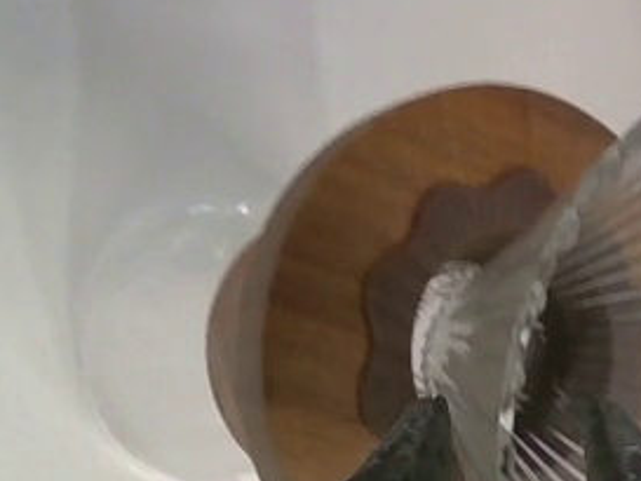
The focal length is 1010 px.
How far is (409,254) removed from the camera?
17.3 centimetres

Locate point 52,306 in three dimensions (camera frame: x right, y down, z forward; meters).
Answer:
(-0.070, 0.018, 0.291)

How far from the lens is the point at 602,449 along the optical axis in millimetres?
115

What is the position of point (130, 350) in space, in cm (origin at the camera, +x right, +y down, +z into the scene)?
(-5.1, 3.1, 29.9)

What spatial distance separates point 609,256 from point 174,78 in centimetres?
16.7

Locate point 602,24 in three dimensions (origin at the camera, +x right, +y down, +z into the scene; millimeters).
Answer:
(110, -85, 386)

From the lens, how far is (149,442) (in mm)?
298

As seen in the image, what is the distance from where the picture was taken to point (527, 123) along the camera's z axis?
7.33 inches

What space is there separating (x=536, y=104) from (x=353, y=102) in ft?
0.50

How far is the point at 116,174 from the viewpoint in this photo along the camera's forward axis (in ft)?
0.99

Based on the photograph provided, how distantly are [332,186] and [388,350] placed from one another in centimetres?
2.9

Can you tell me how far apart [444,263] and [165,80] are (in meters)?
0.16

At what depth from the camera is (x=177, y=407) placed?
30.3 centimetres

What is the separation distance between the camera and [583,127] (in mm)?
191

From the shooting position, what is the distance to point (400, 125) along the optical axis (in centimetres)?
17.5

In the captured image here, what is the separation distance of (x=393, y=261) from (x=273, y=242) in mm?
20

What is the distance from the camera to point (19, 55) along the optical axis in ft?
0.96

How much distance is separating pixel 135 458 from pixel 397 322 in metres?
0.15
